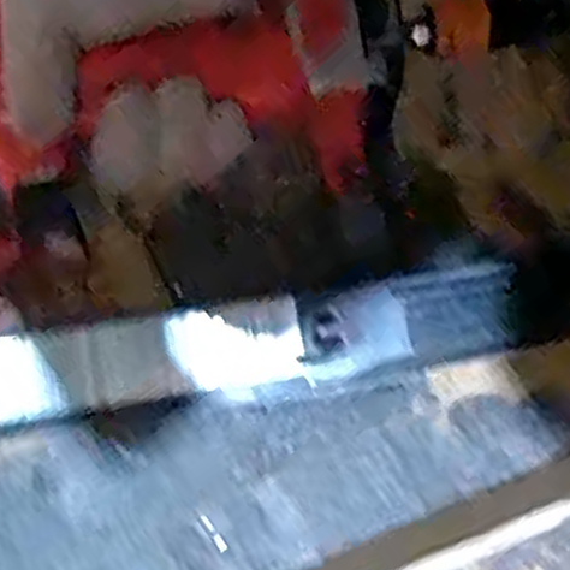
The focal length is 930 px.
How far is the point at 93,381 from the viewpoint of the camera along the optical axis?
38.2 cm

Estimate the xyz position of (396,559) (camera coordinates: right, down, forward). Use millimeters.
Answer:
(49, 121, 408)

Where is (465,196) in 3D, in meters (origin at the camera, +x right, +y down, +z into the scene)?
(0.088, -0.043, 0.465)

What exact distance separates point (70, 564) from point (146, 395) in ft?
0.279

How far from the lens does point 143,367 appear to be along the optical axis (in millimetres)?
388

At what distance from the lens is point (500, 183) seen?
468 millimetres

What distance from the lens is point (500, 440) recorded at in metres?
0.429

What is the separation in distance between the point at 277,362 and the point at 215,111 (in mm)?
108

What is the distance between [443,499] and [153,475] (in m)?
0.131

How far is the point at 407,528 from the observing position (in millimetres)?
414

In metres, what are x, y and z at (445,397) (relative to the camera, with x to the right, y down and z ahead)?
(0.074, 0.052, 0.434)

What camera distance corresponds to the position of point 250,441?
421 mm

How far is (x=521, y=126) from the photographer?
0.468m

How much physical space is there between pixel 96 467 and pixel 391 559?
0.137 metres

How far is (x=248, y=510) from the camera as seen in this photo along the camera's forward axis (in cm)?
41.2

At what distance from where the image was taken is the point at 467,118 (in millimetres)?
462
